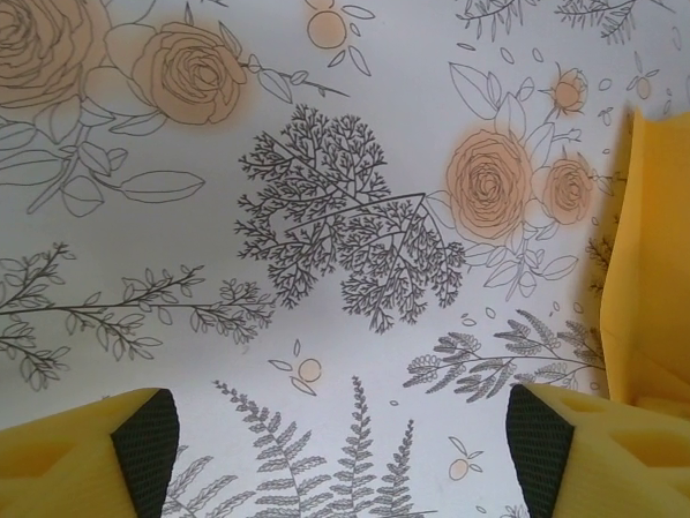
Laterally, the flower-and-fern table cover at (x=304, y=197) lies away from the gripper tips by 1 cm to the left.
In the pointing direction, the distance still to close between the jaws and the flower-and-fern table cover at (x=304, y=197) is 6 cm.
